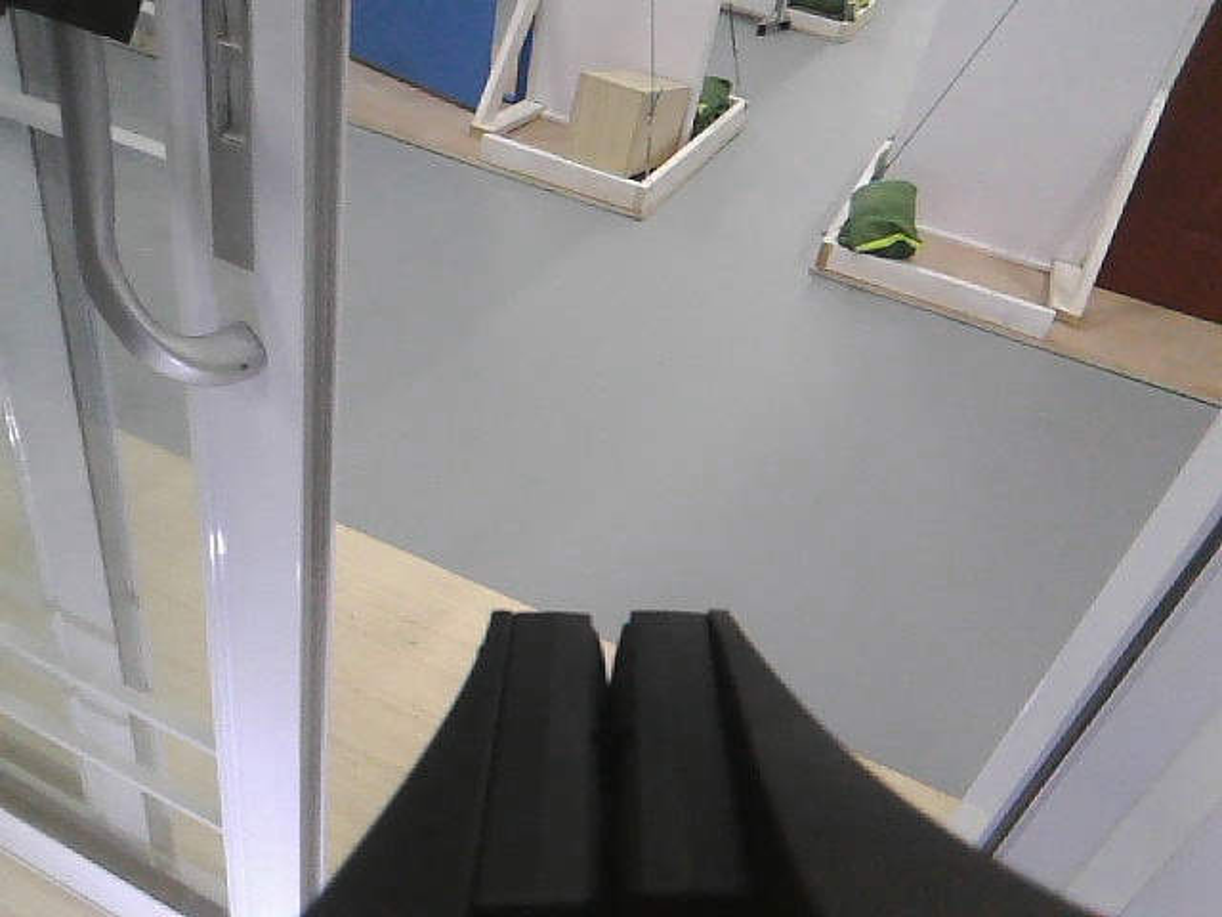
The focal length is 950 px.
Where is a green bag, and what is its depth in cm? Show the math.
Location: (881, 216)
Opposite edges: (846, 220), (915, 220)
Apparent span = 915 - 846 = 69 px
Physical span ≈ 18.4 cm
Depth = focal length * physical span / apparent span = 950 * 18.4 / 69 = 253.3 cm
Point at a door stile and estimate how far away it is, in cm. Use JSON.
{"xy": [260, 572], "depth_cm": 62.4}
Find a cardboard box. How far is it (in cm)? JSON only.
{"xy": [631, 117], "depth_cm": 268.1}
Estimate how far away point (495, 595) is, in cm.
138.8
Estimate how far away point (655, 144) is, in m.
2.846
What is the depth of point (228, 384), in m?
0.514
